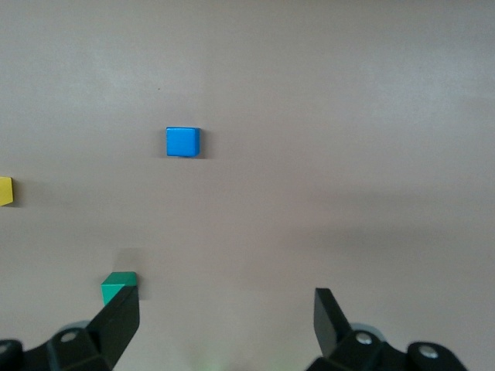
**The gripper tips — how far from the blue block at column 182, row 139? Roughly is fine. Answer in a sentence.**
From the end effector fingertips to the blue block at column 182, row 139 it is 39 cm.

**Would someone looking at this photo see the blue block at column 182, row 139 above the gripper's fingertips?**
Yes.

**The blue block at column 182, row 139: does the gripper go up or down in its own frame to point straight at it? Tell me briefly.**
Shift up.

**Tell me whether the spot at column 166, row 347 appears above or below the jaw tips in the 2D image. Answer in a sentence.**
In the 2D image, the spot at column 166, row 347 is below the jaw tips.

